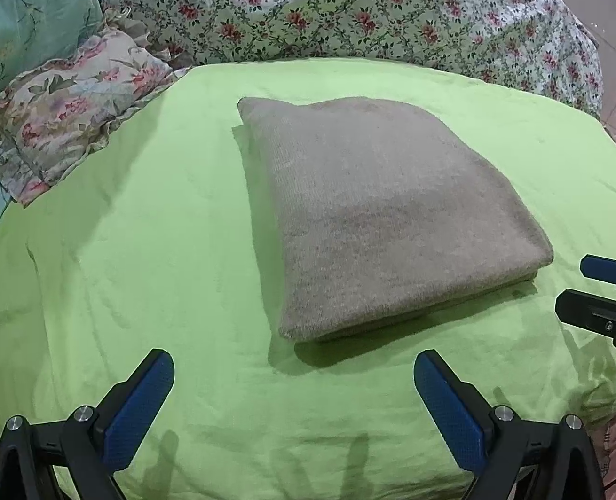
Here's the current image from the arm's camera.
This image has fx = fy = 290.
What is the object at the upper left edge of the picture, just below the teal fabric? It is a floral pillow with a ruffled edge.
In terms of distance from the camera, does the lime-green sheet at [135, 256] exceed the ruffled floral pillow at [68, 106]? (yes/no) no
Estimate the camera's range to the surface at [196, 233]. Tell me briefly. Maybe 24.9cm.
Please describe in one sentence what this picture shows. A folded grey-brown cloth item lies on a light green sheet, with floral fabrics behind it and dark gripper fingers at the edges of the view.
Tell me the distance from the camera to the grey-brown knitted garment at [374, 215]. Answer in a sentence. The camera is 18.5cm from the grey-brown knitted garment at [374, 215].
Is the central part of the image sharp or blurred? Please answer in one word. Sharp
